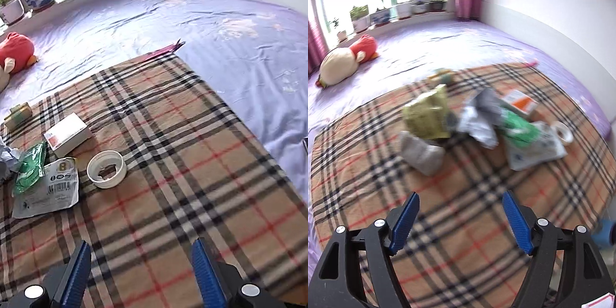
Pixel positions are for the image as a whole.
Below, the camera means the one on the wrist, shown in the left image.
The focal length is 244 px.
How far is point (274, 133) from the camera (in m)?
0.518
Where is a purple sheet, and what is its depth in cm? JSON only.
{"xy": [283, 60], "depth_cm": 65.4}
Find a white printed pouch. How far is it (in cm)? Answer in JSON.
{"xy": [49, 191], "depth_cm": 23.8}
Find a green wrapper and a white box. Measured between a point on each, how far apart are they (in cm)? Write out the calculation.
Green wrapper: at (31, 166), depth ≈ 25.4 cm
White box: at (67, 134), depth ≈ 27.6 cm
Gap across the image ≈ 5.3 cm
Depth gap = 27.6 − 25.4 = 2.2 cm
Total distance = √(gap across the image² + depth gap²) = √(5.3² + 2.2²) = 5.7 cm
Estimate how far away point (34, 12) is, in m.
1.326
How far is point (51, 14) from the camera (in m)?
1.370
